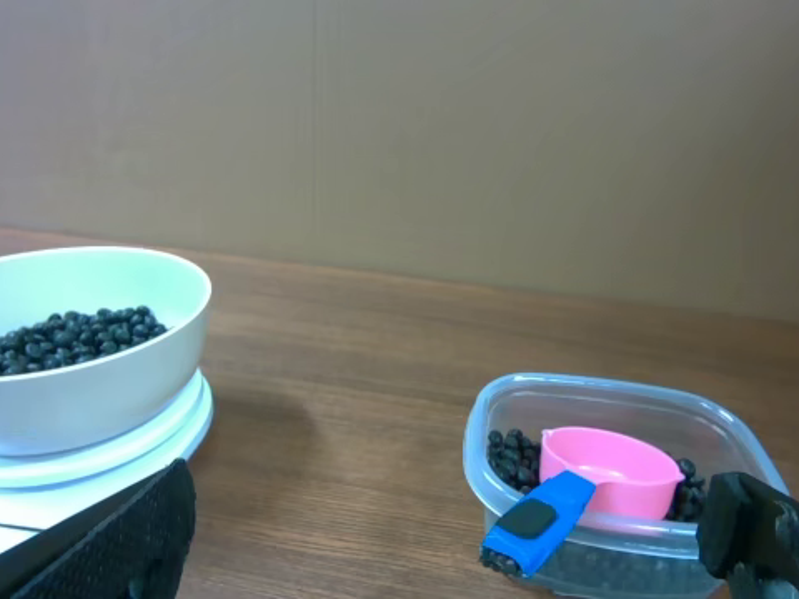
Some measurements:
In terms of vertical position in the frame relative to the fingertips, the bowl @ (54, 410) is further up.
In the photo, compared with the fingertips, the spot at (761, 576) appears lower.
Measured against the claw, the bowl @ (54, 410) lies left.
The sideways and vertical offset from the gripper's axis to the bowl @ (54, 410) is 19.7 centimeters to the left and 8.6 centimeters down.
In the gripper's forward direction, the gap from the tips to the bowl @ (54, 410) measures 14.1 centimeters.
